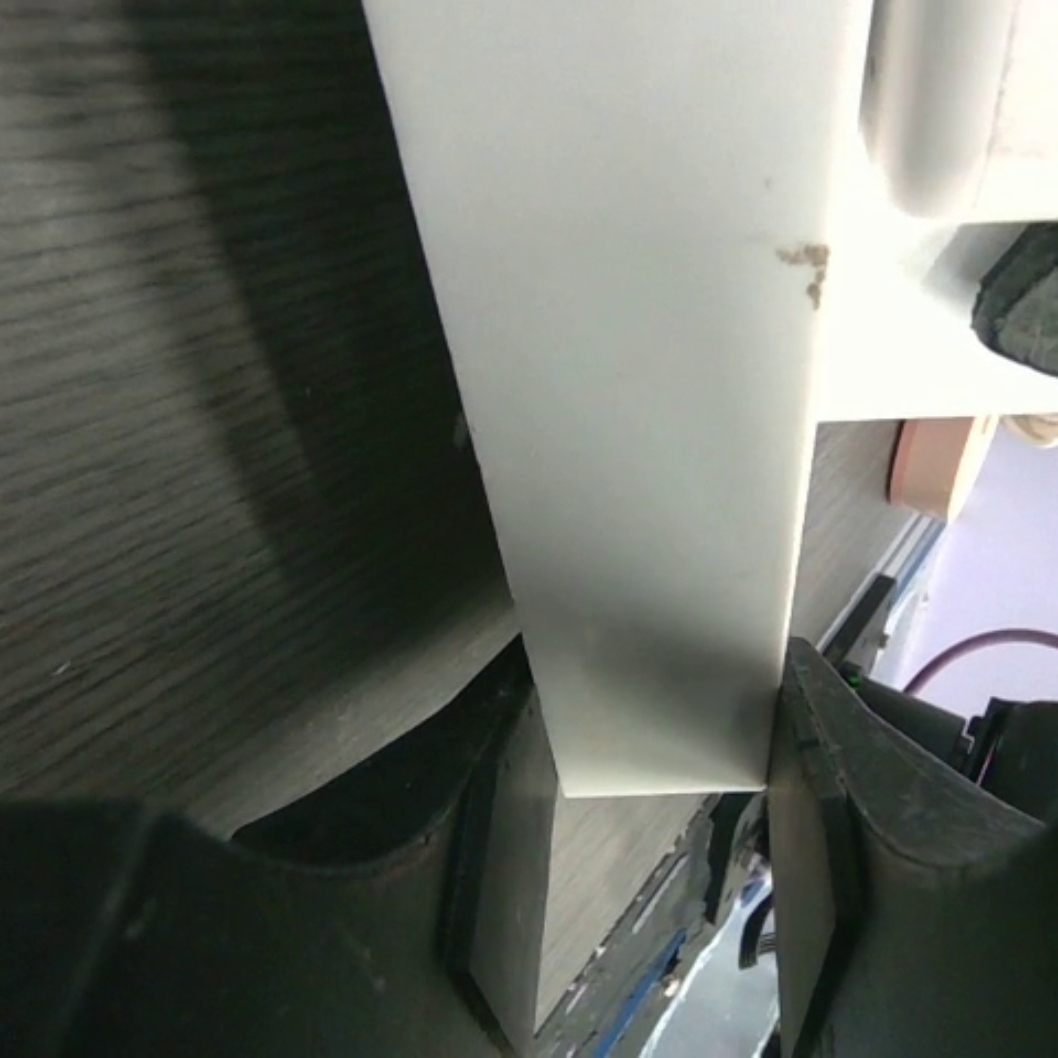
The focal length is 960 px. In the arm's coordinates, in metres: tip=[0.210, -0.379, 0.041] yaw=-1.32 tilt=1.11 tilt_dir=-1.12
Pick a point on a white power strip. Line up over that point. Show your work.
White power strip: pixel (1056, 109)
Where the gripper would land: (514, 596)
Error right in the image ~ -0.015 m, after correcting for the viewing angle (in raw pixels, the point is right of the landing spot)
Error up in the image ~ 0.090 m
Image right, in the arm's axes = (cos(yaw), sin(yaw)) = (cos(-1.32), sin(-1.32)) = (0.248, -0.969)
Image up, in the arm's axes = (-sin(yaw), cos(yaw)) = (0.969, 0.248)
Move = error right * image right + error up * image up = -0.015 * (0.248, -0.969) + 0.090 * (0.969, 0.248) = (0.083, 0.037) m
Goal = tip + move = (0.210, -0.379) + (0.083, 0.037) = (0.293, -0.342) m
Length of the move = sqrt(0.083**2 + 0.037**2) = 0.091 m
Lined up before moving (within 0.02 m)? 0.091 >= 0.02, so no
